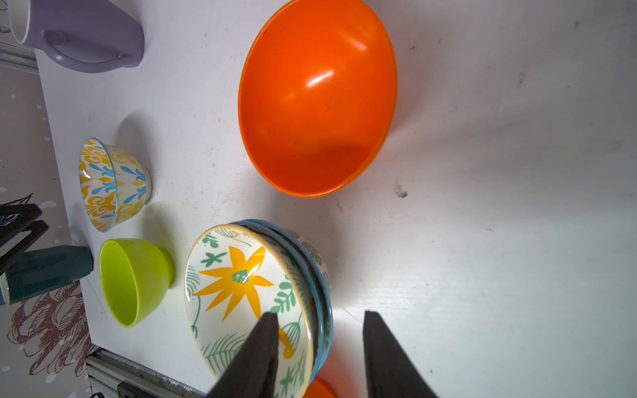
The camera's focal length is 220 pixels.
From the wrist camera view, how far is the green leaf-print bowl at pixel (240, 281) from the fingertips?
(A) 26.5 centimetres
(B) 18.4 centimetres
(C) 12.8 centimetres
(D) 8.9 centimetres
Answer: (C) 12.8 centimetres
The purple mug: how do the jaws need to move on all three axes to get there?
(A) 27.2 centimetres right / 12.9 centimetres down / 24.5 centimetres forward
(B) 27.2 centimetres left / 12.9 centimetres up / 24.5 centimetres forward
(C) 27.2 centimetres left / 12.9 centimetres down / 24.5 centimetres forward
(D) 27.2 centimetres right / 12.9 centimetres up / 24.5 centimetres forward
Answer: (B) 27.2 centimetres left / 12.9 centimetres up / 24.5 centimetres forward
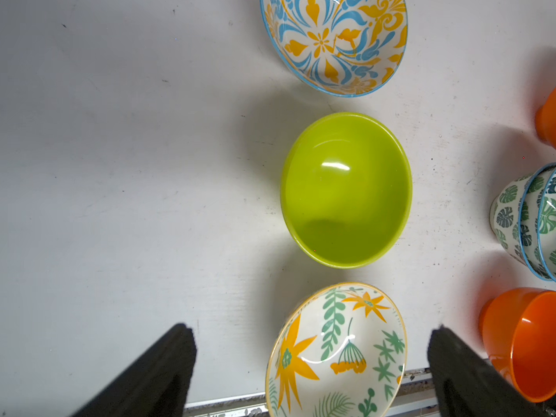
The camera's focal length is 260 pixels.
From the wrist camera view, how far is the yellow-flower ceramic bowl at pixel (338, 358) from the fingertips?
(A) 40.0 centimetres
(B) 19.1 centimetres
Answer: (B) 19.1 centimetres
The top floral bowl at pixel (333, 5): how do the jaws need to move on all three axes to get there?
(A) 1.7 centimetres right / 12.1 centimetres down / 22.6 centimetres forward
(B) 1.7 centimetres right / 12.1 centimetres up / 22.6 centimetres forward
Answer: (B) 1.7 centimetres right / 12.1 centimetres up / 22.6 centimetres forward
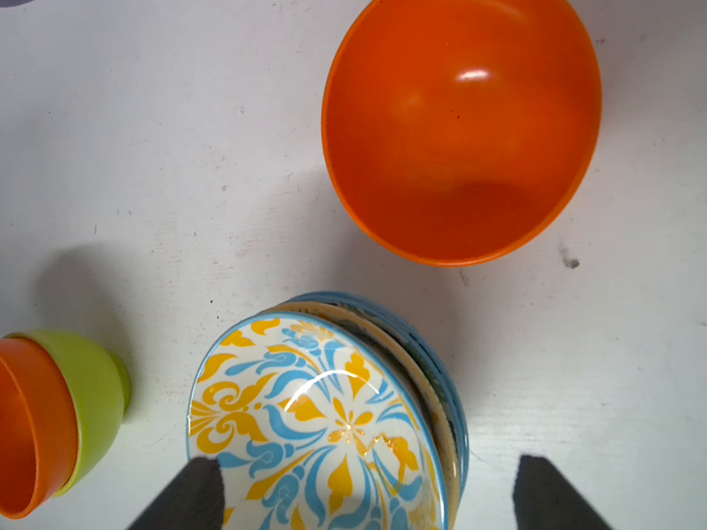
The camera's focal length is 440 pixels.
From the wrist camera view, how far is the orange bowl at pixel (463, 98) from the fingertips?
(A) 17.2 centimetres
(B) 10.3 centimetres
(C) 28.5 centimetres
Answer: (A) 17.2 centimetres
